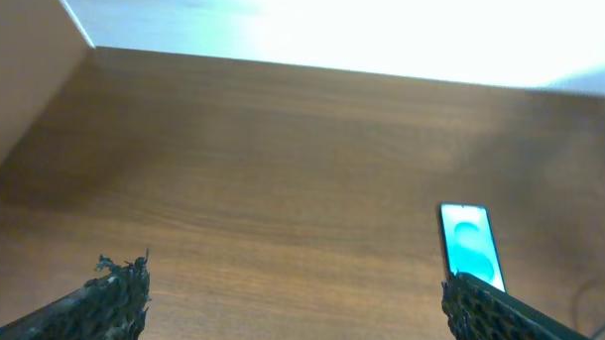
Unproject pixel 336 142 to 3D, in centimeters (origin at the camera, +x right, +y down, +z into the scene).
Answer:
(6.5, -5.2, 61.1)

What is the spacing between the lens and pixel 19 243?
490 millimetres

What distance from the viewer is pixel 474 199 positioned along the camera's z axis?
1.786ft

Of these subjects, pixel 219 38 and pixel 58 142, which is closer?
pixel 58 142

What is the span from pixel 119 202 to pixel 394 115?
53.0 cm

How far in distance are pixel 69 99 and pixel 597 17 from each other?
3.325 feet

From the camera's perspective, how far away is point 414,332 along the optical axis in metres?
0.430

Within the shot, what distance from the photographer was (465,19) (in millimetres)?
596

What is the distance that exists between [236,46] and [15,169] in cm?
47.8

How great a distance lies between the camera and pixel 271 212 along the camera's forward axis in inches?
20.72

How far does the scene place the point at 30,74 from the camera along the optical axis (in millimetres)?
614

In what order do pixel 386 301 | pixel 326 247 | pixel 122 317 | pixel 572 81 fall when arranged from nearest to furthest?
pixel 122 317 < pixel 386 301 < pixel 326 247 < pixel 572 81

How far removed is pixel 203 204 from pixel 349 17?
0.446m

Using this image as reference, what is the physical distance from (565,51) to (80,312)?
32.58 inches

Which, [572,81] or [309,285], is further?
[572,81]

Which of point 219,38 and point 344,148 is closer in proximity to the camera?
point 344,148

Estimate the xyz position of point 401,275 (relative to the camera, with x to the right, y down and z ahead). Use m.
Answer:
(0.146, 0.155, 0.473)

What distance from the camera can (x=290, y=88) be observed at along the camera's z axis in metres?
0.691

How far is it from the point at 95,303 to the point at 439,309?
1.545ft

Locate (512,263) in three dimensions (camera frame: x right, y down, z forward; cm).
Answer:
(31.9, 14.2, 48.3)

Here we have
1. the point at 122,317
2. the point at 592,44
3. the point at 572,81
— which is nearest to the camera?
the point at 122,317

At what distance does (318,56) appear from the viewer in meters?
0.707

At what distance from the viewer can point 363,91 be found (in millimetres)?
688
